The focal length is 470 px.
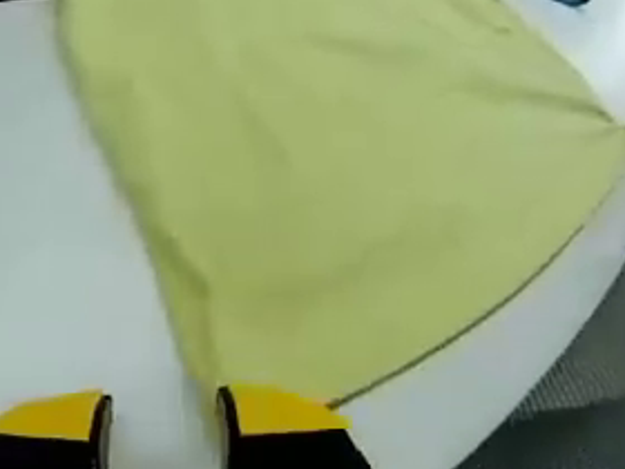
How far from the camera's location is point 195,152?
0.603 ft

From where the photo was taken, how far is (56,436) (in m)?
0.079

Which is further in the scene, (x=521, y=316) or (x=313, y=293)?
(x=521, y=316)

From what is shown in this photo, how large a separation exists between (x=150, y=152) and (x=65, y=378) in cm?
9.4

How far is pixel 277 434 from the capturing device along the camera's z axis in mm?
91

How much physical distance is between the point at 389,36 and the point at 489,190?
0.371 ft

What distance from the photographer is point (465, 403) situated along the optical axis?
0.171 metres

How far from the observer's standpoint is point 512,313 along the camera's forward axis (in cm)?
19.8

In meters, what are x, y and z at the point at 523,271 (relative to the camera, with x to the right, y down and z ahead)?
(0.103, 0.020, 0.211)

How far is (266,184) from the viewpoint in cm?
18.7

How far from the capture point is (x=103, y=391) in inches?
5.18

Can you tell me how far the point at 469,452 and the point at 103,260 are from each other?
15.4 centimetres

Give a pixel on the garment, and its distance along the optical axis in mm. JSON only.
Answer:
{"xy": [335, 112], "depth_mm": 220}

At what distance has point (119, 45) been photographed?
200mm

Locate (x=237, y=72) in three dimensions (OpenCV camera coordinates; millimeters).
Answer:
(-34, -77, 214)

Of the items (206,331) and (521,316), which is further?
(521,316)

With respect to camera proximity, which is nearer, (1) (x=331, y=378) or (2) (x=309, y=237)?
(1) (x=331, y=378)

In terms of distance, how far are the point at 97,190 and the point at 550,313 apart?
209mm
